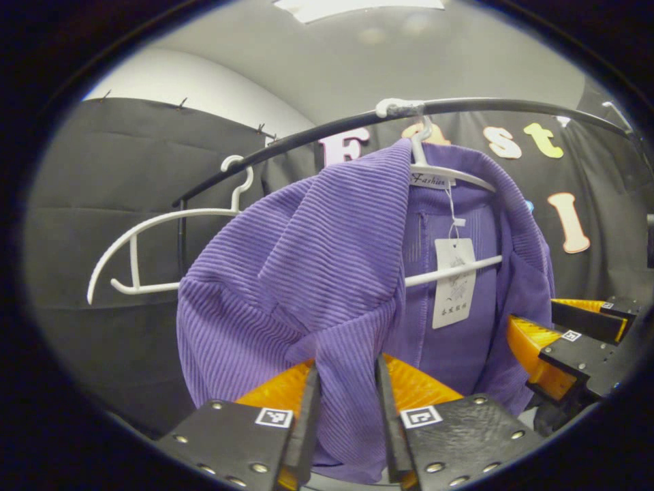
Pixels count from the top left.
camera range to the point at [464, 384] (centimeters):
16.4
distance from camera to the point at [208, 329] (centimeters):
11.0
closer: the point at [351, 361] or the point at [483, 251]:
point at [351, 361]
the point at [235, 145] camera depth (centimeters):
109.3
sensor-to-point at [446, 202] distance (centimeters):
18.3
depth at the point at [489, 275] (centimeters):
18.3
